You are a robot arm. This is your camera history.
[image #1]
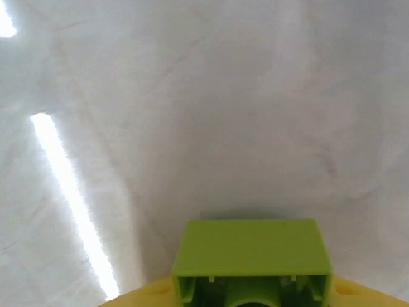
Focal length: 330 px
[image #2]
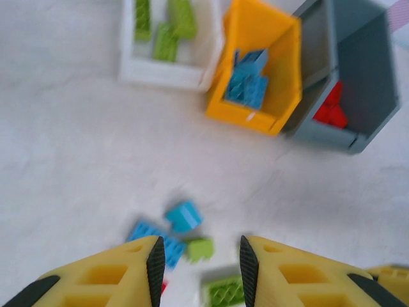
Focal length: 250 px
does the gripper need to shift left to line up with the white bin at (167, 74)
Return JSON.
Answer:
{"value": true}
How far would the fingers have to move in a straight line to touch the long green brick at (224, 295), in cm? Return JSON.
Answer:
{"value_cm": 25.8}
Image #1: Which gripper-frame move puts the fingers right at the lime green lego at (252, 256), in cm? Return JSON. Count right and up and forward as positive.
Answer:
{"right_cm": -0.1, "up_cm": 2.6, "forward_cm": -1.4}
